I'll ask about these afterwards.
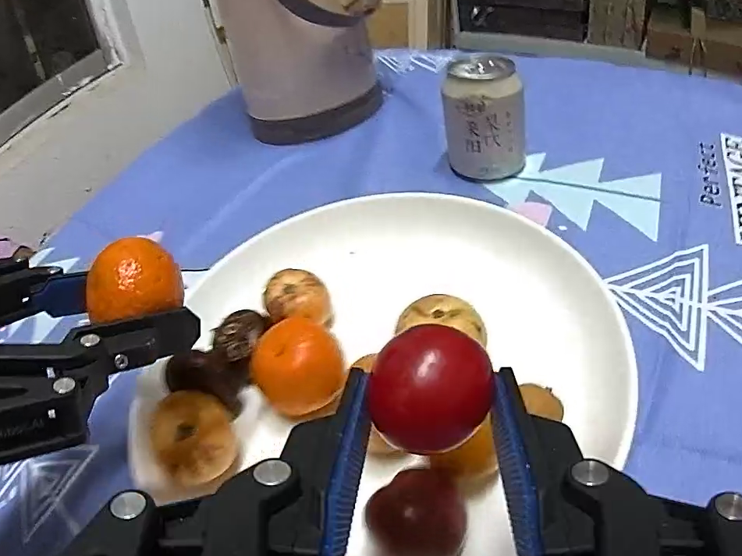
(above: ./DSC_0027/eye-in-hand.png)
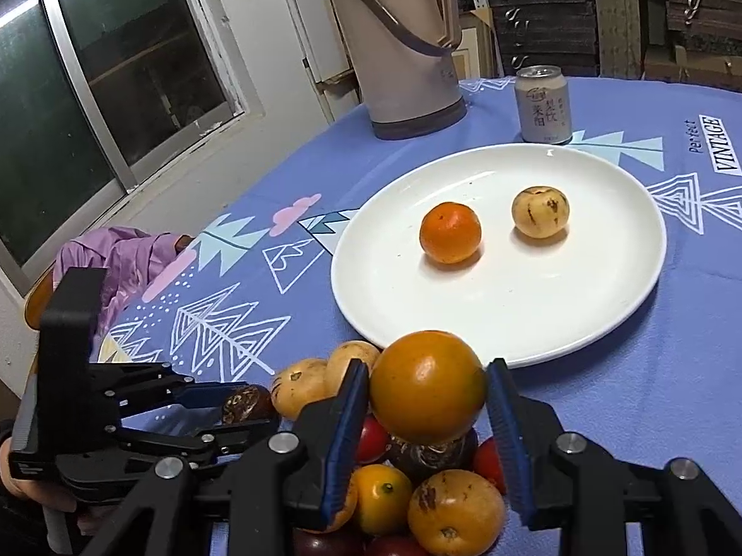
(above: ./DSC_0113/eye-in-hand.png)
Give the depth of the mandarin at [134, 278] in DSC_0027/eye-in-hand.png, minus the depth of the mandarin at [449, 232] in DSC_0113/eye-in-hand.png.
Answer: -12.4cm
